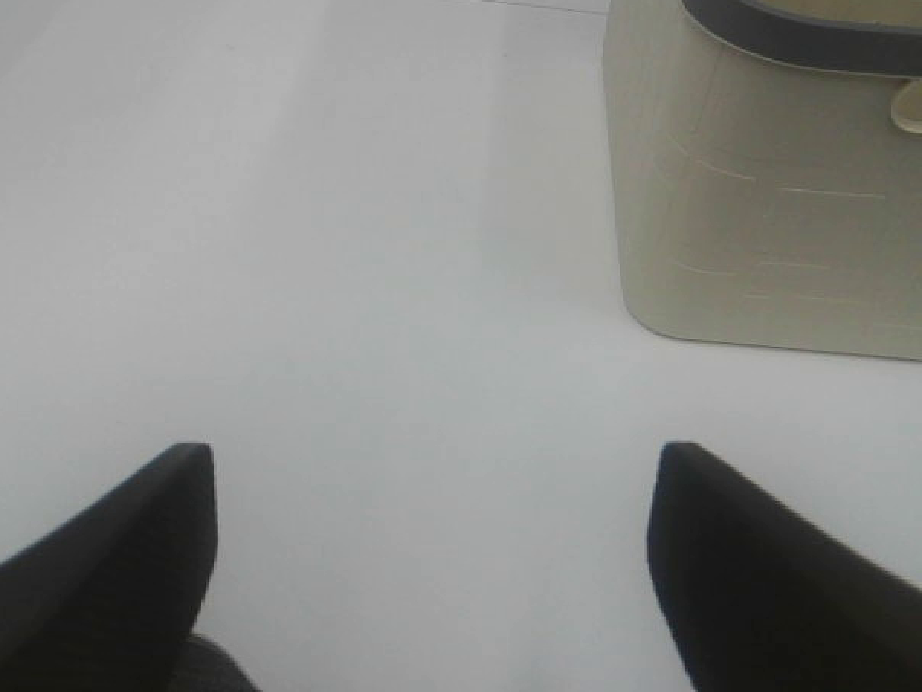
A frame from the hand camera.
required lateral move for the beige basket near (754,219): Right.
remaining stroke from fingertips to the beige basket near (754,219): 0.25 meters.
